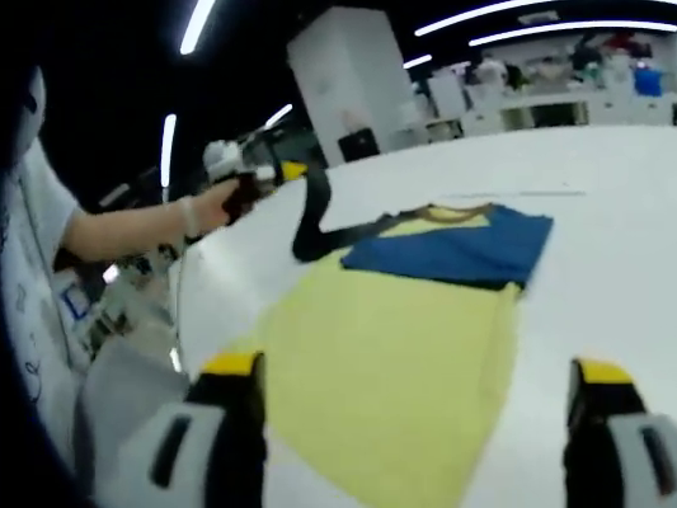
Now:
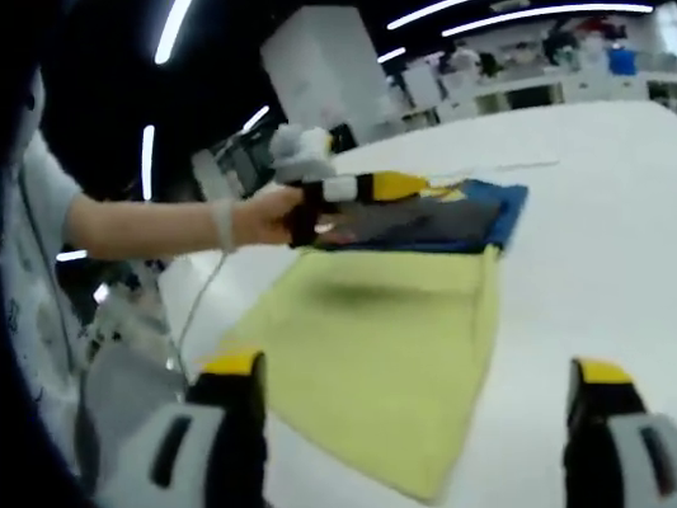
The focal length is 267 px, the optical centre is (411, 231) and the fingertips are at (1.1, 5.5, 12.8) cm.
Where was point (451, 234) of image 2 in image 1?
[471, 264]
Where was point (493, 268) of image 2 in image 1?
[513, 307]
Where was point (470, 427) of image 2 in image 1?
[479, 467]
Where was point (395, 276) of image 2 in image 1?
[410, 303]
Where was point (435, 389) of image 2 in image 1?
[443, 427]
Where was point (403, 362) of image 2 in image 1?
[411, 397]
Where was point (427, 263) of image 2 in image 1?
[444, 294]
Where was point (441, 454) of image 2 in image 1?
[448, 493]
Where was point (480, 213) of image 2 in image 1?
[503, 244]
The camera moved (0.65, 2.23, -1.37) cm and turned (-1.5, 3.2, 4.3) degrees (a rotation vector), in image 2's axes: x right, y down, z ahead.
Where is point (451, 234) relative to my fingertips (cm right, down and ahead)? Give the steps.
Match in image 1: (471, 264)
Lens distortion: small
Corrected for the turn = (471, 264) rotated by (1.5, -3.2, -4.3) degrees = (457, 253)
Parallax in y = 253 - 234 = 19 px
Pixels from centre = 253 - 231 = 22 px
Depth = (focal length * move down - pixels from centre * move ahead) / parallax = (267 * 2.23 - 22 * (-1.37)) / 19 = (595.41 - (-30.14)) / 19 = 625.55 / 19 = 32.9 cm
Right of the camera = (x - centre x) * depth / focal length = (451 - 411) * 32.9 / 267 = 4.9 cm
Down from the camera = (y - centre y) * depth / focal length = (234 - 231) * 32.9 / 267 = 0.4 cm
From the fingertips = (right, down, depth) - fingertips = (4.9, 0.4, 32.9) - (1.1, 5.5, 12.8) = (3.8, -5.1, 20.1) cm
Between the fingers? no
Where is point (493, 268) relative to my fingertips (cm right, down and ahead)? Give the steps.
Match in image 1: (513, 307)
Lens distortion: too large to triangulate
Estimated depth ≈ 25.7 cm
Right of the camera ≈ 8.2 cm
Down from the camera ≈ 3.7 cm
From the fingertips = (right, down, depth) - fingertips = (8.2, 3.7, 25.7) - (1.1, 5.5, 12.8) = (7.1, -1.8, 12.9) cm
Between the fingers? no
